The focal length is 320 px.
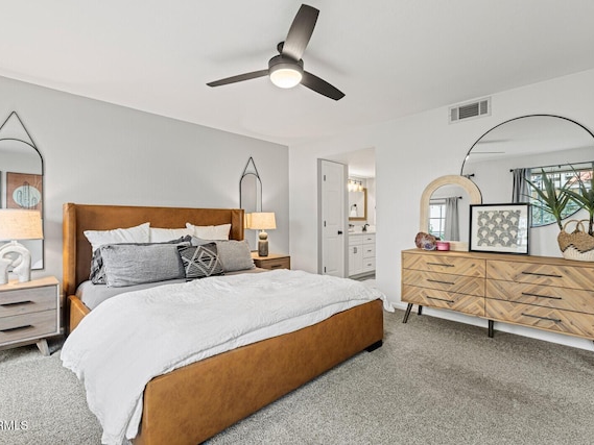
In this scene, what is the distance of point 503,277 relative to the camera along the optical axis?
9.56ft

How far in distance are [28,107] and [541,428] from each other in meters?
4.63

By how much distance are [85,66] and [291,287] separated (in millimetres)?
2557

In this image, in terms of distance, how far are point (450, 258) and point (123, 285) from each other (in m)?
3.05

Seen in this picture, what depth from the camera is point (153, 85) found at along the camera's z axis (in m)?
3.04

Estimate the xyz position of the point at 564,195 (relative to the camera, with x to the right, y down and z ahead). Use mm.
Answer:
(2394, -243, 2908)

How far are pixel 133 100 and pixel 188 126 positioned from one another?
78cm

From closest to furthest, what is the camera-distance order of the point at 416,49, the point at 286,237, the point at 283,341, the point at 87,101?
the point at 283,341, the point at 416,49, the point at 87,101, the point at 286,237

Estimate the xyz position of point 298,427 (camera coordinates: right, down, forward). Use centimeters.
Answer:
(0, 116, 178)

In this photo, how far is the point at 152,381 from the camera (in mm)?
1411

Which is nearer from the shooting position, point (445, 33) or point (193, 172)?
point (445, 33)

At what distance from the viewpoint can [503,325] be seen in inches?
132

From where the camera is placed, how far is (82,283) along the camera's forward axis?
2.94 metres

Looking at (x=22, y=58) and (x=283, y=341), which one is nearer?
(x=283, y=341)

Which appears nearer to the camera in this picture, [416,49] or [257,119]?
[416,49]

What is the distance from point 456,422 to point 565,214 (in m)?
2.32

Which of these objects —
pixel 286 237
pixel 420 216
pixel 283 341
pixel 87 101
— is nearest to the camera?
pixel 283 341

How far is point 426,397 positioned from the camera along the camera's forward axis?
2.09 meters

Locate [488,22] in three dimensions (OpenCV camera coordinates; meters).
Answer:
(1.27, -1.34, 2.15)

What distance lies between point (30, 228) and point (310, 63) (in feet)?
8.95

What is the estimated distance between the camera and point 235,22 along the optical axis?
2094mm

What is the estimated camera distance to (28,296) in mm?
2537

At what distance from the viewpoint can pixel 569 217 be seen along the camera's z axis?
2996mm
